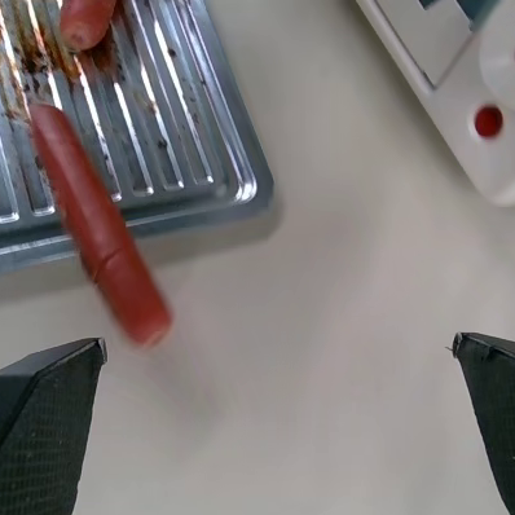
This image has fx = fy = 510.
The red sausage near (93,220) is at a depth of 16 centimetres.
